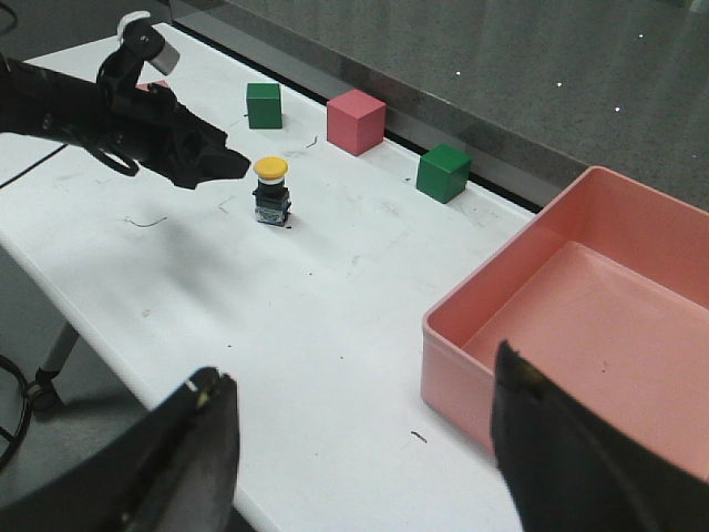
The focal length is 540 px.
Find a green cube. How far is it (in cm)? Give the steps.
Position in the image: (444, 166)
Edges: (431, 196), (453, 149)
Apparent span = √((453 − 431)² + (196 − 149)²) = 52 px
True span ≈ 6.5 cm
Depth = focal length × true span ÷ apparent span = 540 × 6.5 ÷ 52 = 67.5 cm
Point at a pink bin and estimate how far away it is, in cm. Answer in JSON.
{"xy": [596, 293], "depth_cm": 58.6}
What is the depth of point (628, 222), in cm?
58.8
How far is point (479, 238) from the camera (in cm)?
64.9
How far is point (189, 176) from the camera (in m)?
0.500
